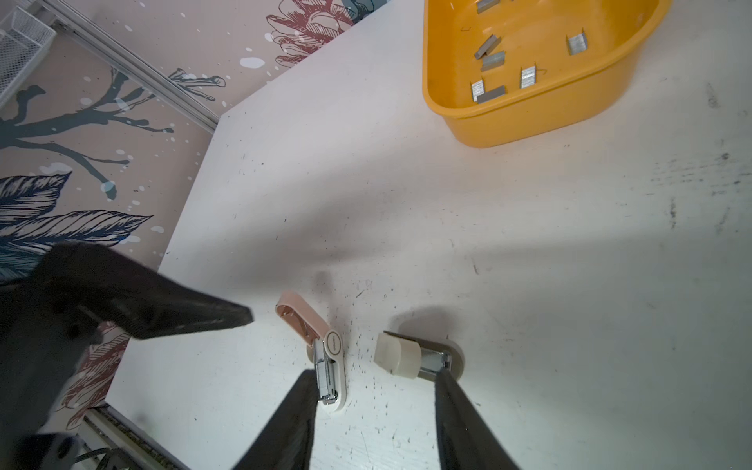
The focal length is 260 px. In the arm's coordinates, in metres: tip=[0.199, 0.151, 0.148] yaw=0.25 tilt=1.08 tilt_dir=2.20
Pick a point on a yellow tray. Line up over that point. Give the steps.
Yellow tray: pixel (581, 82)
Going straight down, the gripper lands at: (477, 380)
Gap right in the image ≈ 0.114 m
Gap up in the image ≈ 0.167 m
Image right, in the arm's axes = (cos(yaw), sin(yaw)) = (cos(0.25), sin(0.25)) = (0.969, 0.247)
Image up, in the arm's axes = (-sin(yaw), cos(yaw)) = (-0.247, 0.969)
Move = gap right * image right + gap up * image up = 0.114 * (0.969, 0.247) + 0.167 * (-0.247, 0.969) = (0.069, 0.190) m
New position = tip + move = (0.199, 0.151) + (0.069, 0.190) = (0.268, 0.341) m
Distance to move = sqrt(0.069^2 + 0.190^2) = 0.202 m
Already lined up (within 0.02 m)? 0.202 >= 0.02, so no
